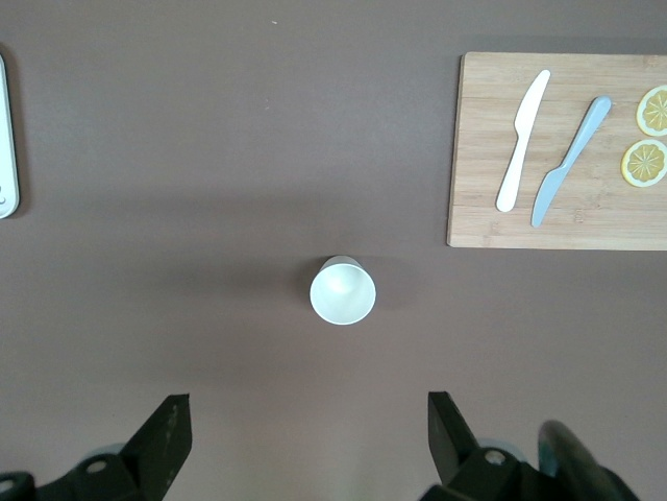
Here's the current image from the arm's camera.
Determine the left-right offset of the cup near (341,289) from the fingertips. Report lengths in meters.
Answer:
right 0.022
how much further does the gripper need to advance to be level with the cup near (341,289)
Report lengths in meters.
Answer:
0.382
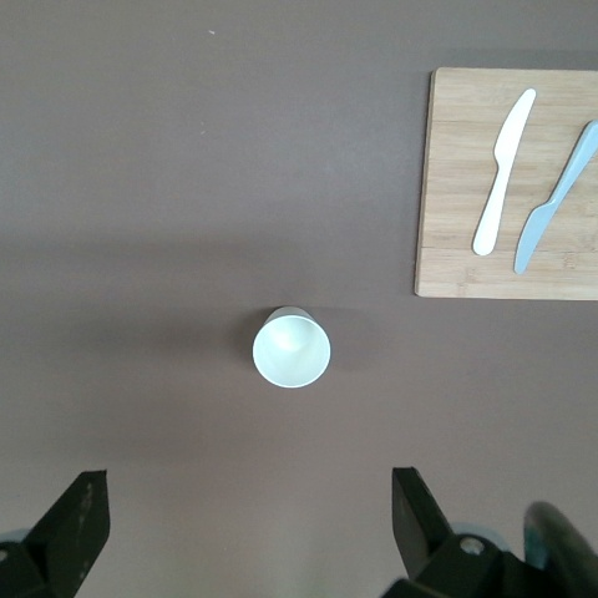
Determine the left-right offset of the cup near (292,351) from the fingertips. Report lengths in meters.
Answer:
right 0.026
how much further does the gripper need to advance to be level with the cup near (292,351)
Report lengths in meters.
Answer:
0.383
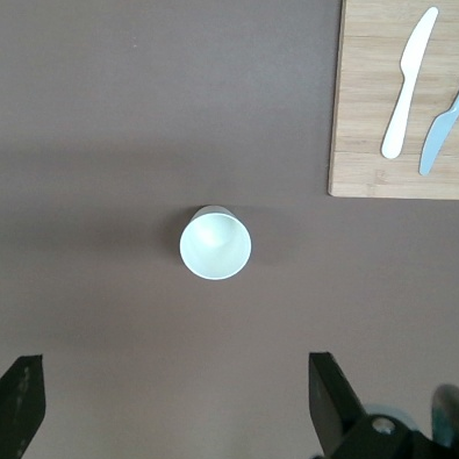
Determine the left-right offset of the cup near (215,241) from the fingertips. Report lengths in meters.
Answer:
right 0.026
how much further does the gripper need to advance to be level with the cup near (215,241)
Report lengths in meters.
Answer:
0.395
